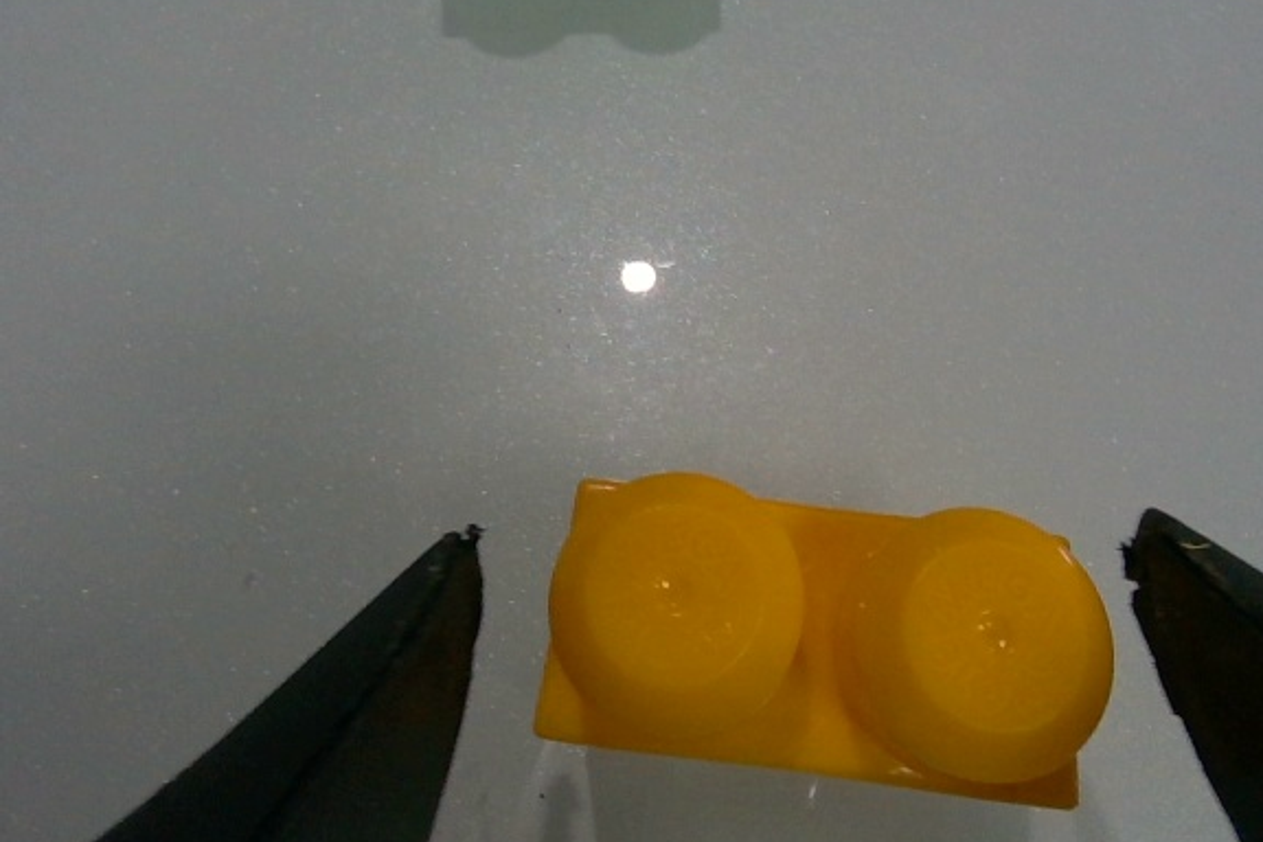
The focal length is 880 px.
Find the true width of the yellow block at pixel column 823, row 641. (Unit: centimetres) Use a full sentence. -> The breadth of the yellow block at pixel column 823, row 641 is about 2.9 cm.
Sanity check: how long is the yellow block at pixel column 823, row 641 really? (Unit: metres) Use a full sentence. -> Taking its longest dimension, the yellow block at pixel column 823, row 641 measures about 0.058 m.
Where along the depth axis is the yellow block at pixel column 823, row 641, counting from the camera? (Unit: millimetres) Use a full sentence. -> The camera is separated from the yellow block at pixel column 823, row 641 by 97 mm.
